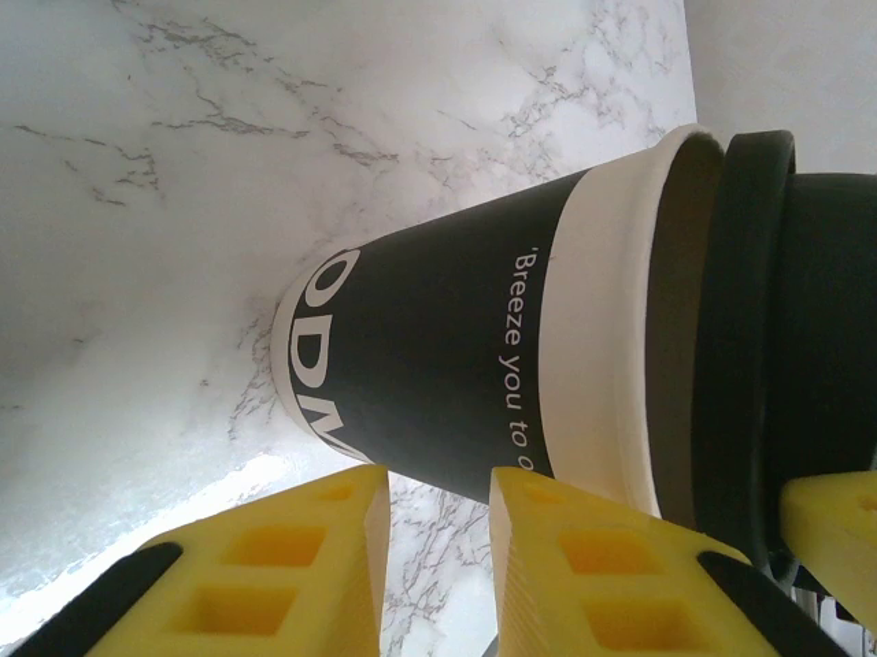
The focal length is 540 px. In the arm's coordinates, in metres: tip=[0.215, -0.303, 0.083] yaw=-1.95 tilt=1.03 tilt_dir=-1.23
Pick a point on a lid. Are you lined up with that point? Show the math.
Lid: at (795, 342)
Going straight down, the gripper lands at: (224, 450)
Gap right in the image ~ 0.013 m
Gap up in the image ~ 0.026 m
Image right, in the arm's axes = (cos(yaw), sin(yaw)) = (cos(-1.95), sin(-1.95)) = (-0.370, -0.929)
Image up, in the arm's axes = (-sin(yaw), cos(yaw)) = (0.929, -0.370)
Move = gap right * image right + gap up * image up = 0.013 * (-0.370, -0.929) + 0.026 * (0.929, -0.370) = (0.019, -0.022) m
New position = tip + move = (0.215, -0.303) + (0.019, -0.022) = (0.234, -0.325) m
Length of the move = sqrt(0.019**2 + (-0.022)**2) = 0.029 m
Lined up (within 0.02 m)? 0.029 >= 0.02, so no
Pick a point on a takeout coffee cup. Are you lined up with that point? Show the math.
Takeout coffee cup: at (439, 342)
Going straight down, the gripper lands at: (224, 450)
Gap right in the image ~ 0.003 m
Gap up in the image ~ 0.027 m
Image right, in the arm's axes = (cos(yaw), sin(yaw)) = (cos(-1.95), sin(-1.95)) = (-0.370, -0.929)
Image up, in the arm's axes = (-sin(yaw), cos(yaw)) = (0.929, -0.370)
Move = gap right * image right + gap up * image up = 0.003 * (-0.370, -0.929) + 0.027 * (0.929, -0.370) = (0.024, -0.013) m
New position = tip + move = (0.215, -0.303) + (0.024, -0.013) = (0.239, -0.316) m
Length of the move = sqrt(0.024**2 + (-0.013)**2) = 0.027 m
Lined up (within 0.02 m)? 0.027 >= 0.02, so no
